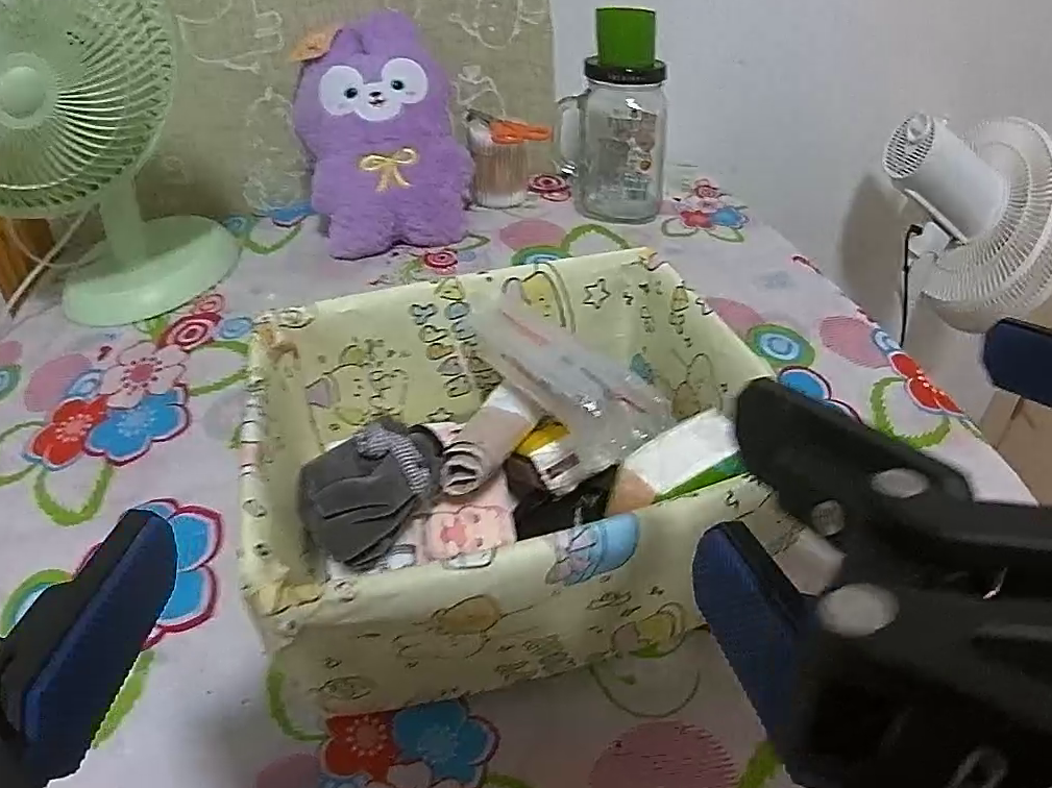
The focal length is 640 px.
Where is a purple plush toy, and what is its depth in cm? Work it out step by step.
Location: (374, 122)
Edges: (309, 151), (450, 119)
Span in pixels = √((450 − 309)² + (151 − 119)²) = 145 px
Physical span ≈ 12.2 cm
Depth = focal length × physical span ÷ span in pixels = 640 × 12.2 ÷ 145 = 53.8 cm
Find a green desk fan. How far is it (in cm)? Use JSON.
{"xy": [39, 47], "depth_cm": 32.1}
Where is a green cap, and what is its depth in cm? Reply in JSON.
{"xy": [624, 27], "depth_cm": 45.8}
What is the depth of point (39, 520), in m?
0.310
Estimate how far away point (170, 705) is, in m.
0.223
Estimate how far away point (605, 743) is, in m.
0.200
